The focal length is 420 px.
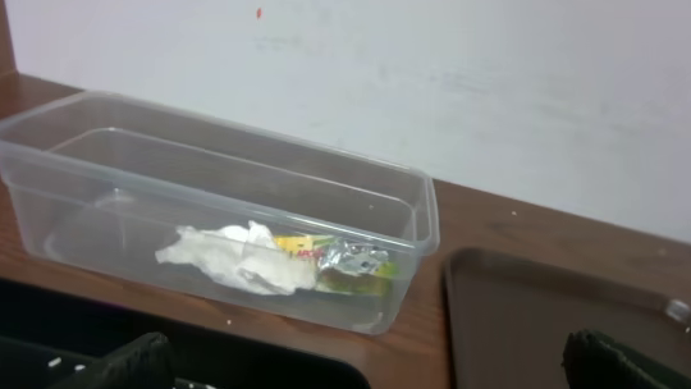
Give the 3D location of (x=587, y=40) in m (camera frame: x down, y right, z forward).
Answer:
(-0.196, 0.308, 0.510)

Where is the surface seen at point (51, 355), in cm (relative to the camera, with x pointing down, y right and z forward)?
(9.8, -17.9, 26.0)

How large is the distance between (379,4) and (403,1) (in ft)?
0.10

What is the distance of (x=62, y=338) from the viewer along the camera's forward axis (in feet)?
0.86

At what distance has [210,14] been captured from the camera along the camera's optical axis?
560 mm

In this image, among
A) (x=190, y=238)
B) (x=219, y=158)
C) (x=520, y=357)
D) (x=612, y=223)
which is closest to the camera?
(x=190, y=238)

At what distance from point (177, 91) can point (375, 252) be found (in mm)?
464

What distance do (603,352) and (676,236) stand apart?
713mm

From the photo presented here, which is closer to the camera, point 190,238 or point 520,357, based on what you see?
point 190,238

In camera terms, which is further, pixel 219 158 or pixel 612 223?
pixel 612 223

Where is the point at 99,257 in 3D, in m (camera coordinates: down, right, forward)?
(0.048, -0.184, 0.319)

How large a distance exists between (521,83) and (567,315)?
12.18 inches

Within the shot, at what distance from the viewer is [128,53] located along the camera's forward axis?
0.60 m

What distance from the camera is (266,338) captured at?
12.01 inches

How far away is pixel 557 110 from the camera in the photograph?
554mm

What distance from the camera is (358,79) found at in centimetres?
57.1

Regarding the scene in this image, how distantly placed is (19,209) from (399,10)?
44.4 centimetres

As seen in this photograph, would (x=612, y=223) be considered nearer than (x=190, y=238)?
No

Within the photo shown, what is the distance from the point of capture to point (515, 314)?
14.82 inches

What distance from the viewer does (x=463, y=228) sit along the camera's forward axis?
19.77 inches

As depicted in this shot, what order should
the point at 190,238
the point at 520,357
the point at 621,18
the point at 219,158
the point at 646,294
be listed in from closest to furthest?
the point at 190,238
the point at 520,357
the point at 219,158
the point at 646,294
the point at 621,18

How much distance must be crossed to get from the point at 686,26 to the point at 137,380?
660mm

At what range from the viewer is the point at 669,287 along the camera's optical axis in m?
0.48
